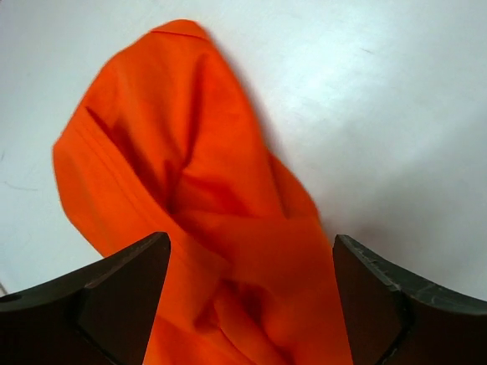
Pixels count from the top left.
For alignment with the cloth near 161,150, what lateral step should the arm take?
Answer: The side-to-side move that centers the gripper on the cloth near 161,150 is 5.7cm left.
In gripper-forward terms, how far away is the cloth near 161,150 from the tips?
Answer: Projected onto the approach axis, the distance from the fingertips to the cloth near 161,150 comes to 7.3cm.
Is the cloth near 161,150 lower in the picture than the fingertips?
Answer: No.
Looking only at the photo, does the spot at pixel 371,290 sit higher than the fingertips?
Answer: No.
